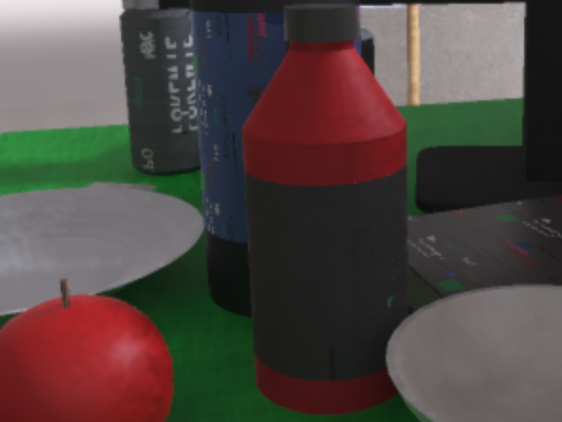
How far off is point <279, 282> from whoever took this picture? Answer: 31.9 cm
How far away from the viewer does point <492, 159> sit? Answer: 64.1 cm
For the log: distance between point <509, 125> and point <142, 301>? Answer: 49.4 cm
Depth to point <542, 269>, please. Answer: 38.7 cm
I'm checking: point <509, 125> further than 100 cm from the camera? Answer yes or no. Answer: No
